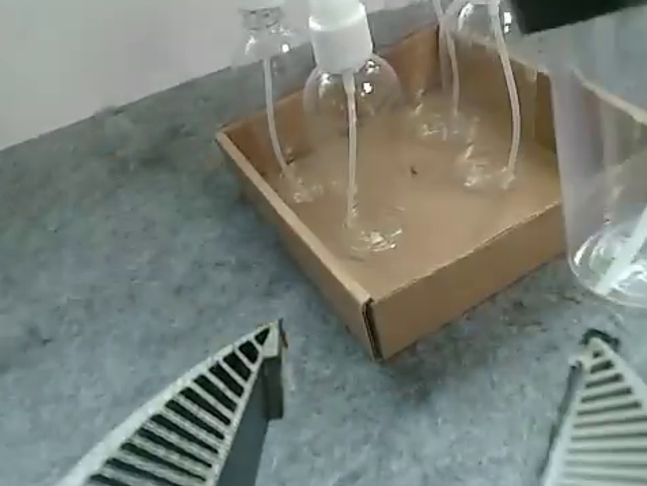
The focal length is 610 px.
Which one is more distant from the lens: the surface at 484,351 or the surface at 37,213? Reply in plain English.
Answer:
Of the surface at 484,351 and the surface at 37,213, the one farther from the camera is the surface at 37,213.
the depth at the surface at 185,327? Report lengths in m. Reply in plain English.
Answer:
Relative to the camera, the surface at 185,327 sits at a depth of 0.292 metres.
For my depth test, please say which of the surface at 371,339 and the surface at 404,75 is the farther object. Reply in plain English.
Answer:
Between the surface at 371,339 and the surface at 404,75, the greater distance from the camera belongs to the surface at 404,75.
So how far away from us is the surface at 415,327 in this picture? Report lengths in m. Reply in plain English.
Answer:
Measured from the camera, the surface at 415,327 is 0.251 metres away.
